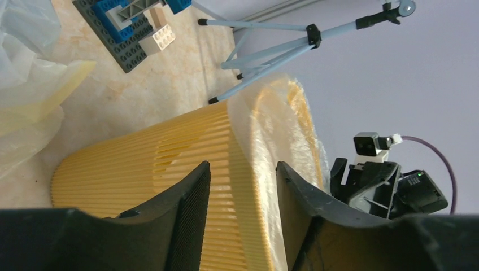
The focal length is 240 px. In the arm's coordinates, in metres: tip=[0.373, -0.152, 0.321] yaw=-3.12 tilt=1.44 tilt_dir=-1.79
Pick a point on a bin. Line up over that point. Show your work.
Bin: at (123, 169)
Spot straight below the gripper: (17, 204)
Offset right in the image ≈ 0.028 m
Offset up in the image ≈ 0.028 m
Image right, in the arm's axes = (cos(yaw), sin(yaw)) = (cos(-3.12), sin(-3.12)) = (-1.000, -0.022)
Image up, in the arm's axes = (-sin(yaw), cos(yaw)) = (0.022, -1.000)
Move = offset right × image right + offset up × image up = 0.028 × (-1.000, -0.022) + 0.028 × (0.022, -1.000) = (-0.027, -0.029) m
Target = tip + move = (0.373, -0.152) + (-0.027, -0.029) = (0.346, -0.181) m
Length of the move = √((-0.027)² + (-0.029)²) = 0.040 m
Lined up already (within 0.02 m)? 0.040 ≥ 0.02, so no
